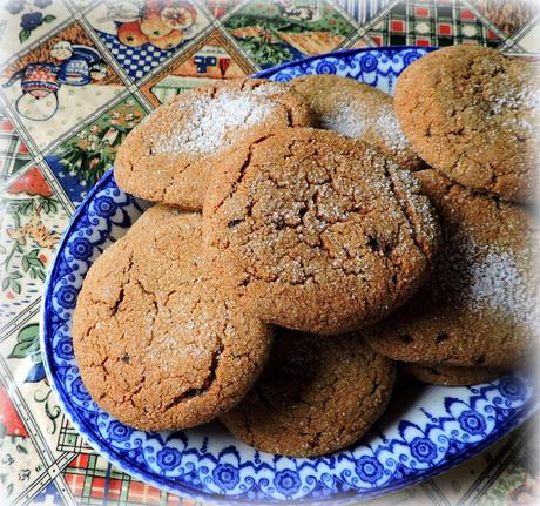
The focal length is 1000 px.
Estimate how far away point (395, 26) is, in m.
0.488
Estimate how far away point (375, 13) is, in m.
0.491
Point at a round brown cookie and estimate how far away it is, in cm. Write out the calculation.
Pixel: (318, 231)
Edges: (206, 203), (431, 255)
Apparent size = √((431 - 206)² + (255 - 203)²) = 231 px
Actual size ≈ 7.7 cm
Distance from the camera = focal length · actual size / apparent size = 1000 · 7.7 / 231 = 33.3 cm
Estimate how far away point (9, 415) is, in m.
0.411
